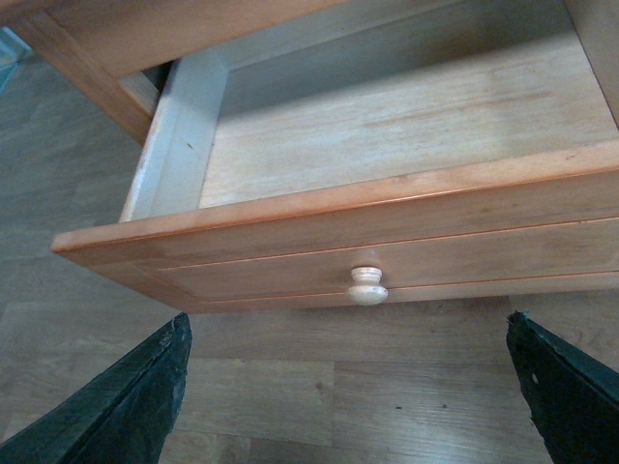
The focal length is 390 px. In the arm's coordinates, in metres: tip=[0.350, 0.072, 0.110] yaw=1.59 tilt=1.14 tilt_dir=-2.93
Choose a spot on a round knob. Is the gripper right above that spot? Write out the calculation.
Round knob: at (368, 286)
Where the gripper would land: (460, 449)
Offset right in the image ≈ -0.016 m
Offset up in the image ≈ 0.060 m
Image right, in the arm's axes = (cos(yaw), sin(yaw)) = (cos(1.59), sin(1.59)) = (-0.019, 1.000)
Image up, in the arm's axes = (-sin(yaw), cos(yaw)) = (-1.000, -0.019)
Move = offset right × image right + offset up × image up = -0.016 × (-0.019, 1.000) + 0.060 × (-1.000, -0.019) = (-0.060, -0.017) m
New position = tip + move = (0.350, 0.072) + (-0.060, -0.017) = (0.290, 0.055) m
Length of the move = √((-0.060)² + (-0.017)²) = 0.062 m
Lined up (within 0.02 m)? 0.062 ≥ 0.02, so no
